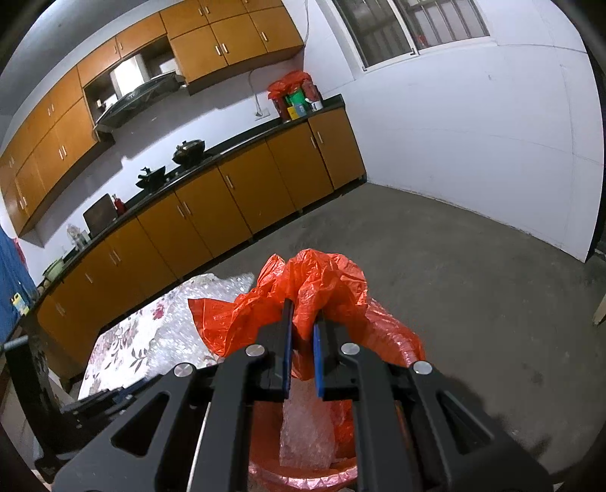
How far back from the lens is the bin? 0.26 m
